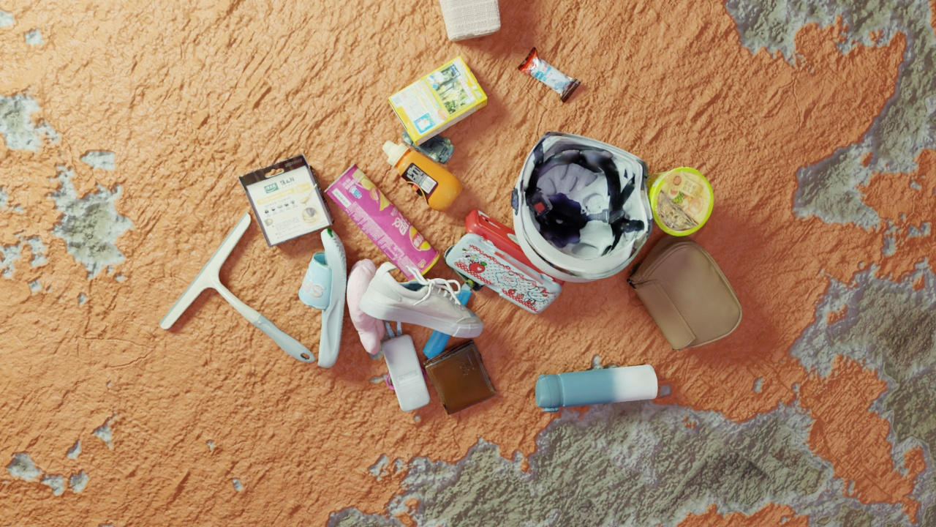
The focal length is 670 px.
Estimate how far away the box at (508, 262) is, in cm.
115.6
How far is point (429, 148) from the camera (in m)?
1.10
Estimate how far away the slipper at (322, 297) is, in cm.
111.9
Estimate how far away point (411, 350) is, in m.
1.19
